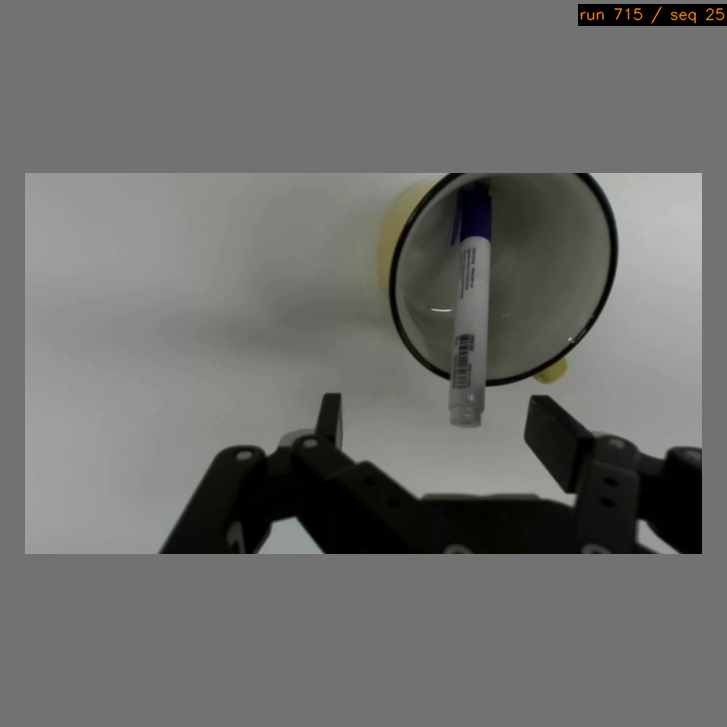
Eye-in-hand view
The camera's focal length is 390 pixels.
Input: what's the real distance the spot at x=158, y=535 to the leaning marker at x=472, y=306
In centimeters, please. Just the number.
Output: 30.2
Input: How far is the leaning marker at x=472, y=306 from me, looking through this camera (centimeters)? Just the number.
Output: 17.6
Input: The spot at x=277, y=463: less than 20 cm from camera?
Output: yep
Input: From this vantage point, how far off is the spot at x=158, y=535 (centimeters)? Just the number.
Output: 31.1
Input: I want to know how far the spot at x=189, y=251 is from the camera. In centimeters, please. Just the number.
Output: 22.6
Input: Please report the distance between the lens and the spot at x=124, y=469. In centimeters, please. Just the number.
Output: 28.3
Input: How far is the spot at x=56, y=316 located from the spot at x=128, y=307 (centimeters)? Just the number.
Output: 4.2
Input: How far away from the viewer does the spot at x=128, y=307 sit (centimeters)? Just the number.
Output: 23.6
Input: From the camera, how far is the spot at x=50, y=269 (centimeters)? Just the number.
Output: 22.3
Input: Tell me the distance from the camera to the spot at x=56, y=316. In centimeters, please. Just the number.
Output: 23.4
